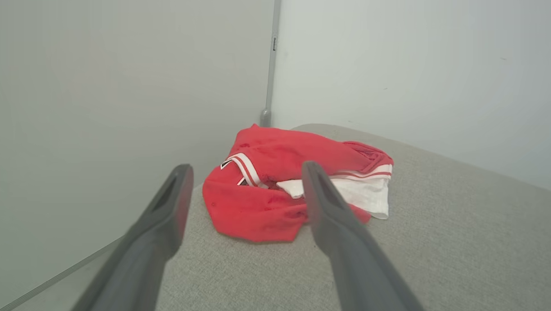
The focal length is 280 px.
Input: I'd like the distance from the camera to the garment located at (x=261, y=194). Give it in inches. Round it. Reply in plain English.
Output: Depth: 12 inches.
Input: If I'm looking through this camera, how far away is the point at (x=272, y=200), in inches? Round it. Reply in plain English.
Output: About 12 inches.
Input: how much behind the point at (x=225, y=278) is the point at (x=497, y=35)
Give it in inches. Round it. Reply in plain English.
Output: Approximately 12 inches.
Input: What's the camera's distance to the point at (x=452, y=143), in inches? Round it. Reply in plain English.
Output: Its depth is about 27 inches.
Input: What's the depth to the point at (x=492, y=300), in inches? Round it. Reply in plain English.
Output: Its depth is about 10 inches.
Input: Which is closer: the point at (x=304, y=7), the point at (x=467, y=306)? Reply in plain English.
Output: Looks like the point at (x=467, y=306).
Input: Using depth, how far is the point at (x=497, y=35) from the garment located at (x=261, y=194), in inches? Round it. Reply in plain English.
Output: I'd say 24 inches.
